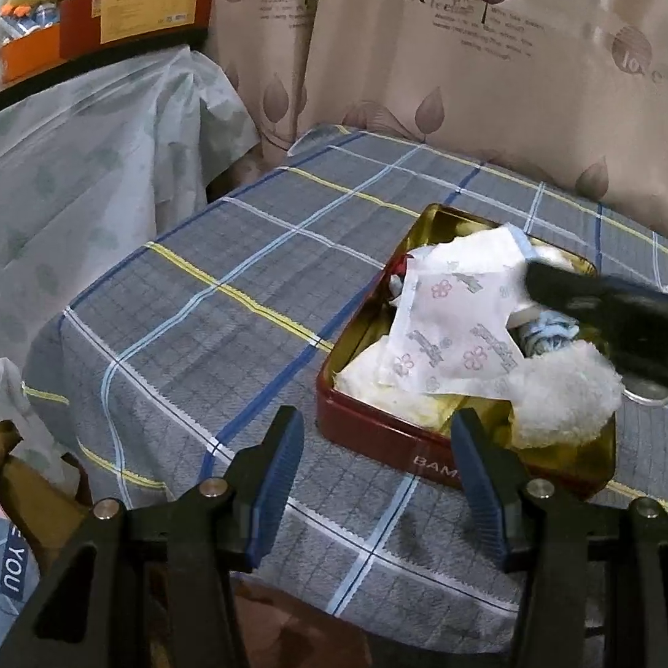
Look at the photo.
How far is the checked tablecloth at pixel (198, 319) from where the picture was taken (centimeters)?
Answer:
26.6 centimeters
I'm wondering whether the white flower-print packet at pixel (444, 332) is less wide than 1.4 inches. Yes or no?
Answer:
no
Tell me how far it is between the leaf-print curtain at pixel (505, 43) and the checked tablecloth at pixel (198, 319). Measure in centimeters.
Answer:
52.5 centimeters
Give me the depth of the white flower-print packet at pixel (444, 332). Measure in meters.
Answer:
0.218 meters
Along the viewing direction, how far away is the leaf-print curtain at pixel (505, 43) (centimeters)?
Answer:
41.2 centimeters
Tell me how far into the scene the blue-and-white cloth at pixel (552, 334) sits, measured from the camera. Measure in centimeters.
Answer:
25.1 centimeters
